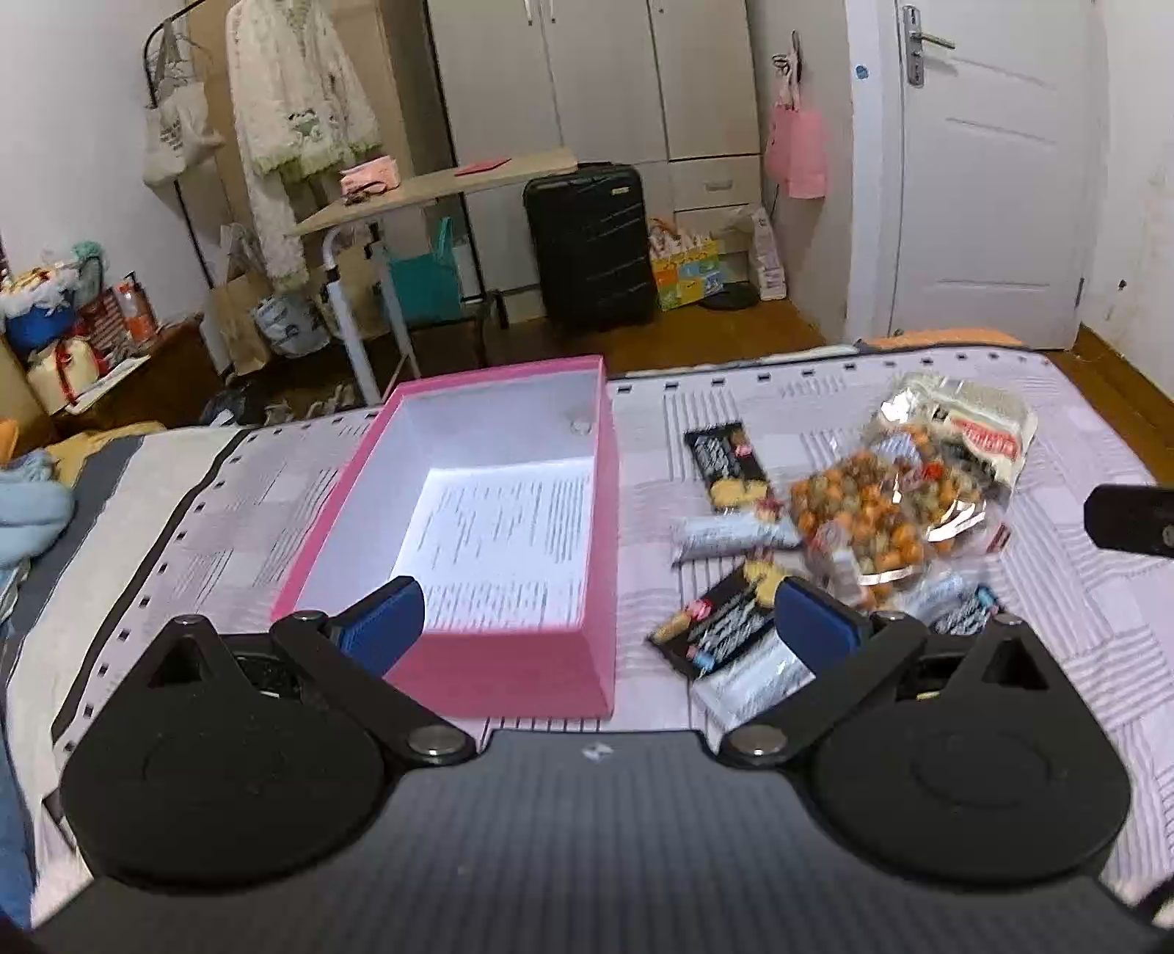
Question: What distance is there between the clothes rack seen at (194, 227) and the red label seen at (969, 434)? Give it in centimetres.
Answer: 210.8

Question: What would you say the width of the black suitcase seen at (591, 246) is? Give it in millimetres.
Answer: 342

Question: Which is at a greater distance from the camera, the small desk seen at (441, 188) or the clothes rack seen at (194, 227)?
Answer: clothes rack

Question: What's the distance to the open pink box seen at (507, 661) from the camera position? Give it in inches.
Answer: 11.0

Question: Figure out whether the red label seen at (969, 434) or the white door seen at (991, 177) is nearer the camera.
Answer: red label

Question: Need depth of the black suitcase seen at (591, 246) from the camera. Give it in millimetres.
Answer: 1561

